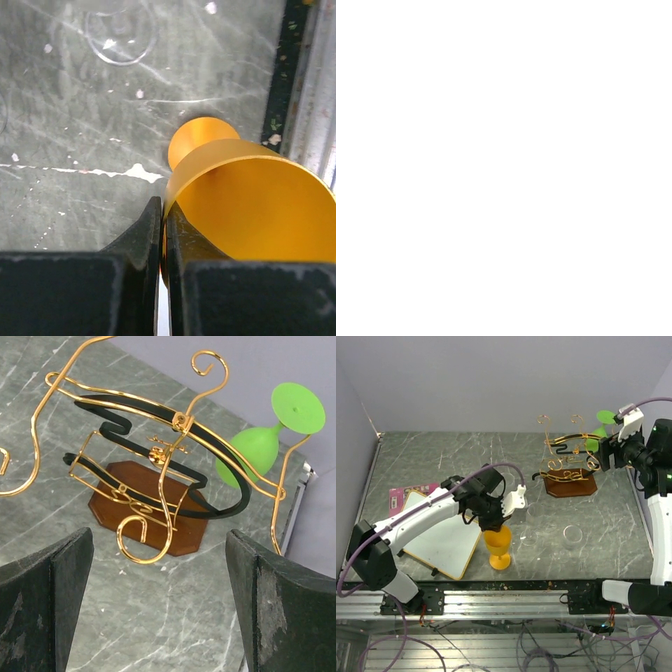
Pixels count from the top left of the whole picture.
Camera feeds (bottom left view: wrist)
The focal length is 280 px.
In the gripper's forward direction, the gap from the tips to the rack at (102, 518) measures 0.205 m.
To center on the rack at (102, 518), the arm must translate left.
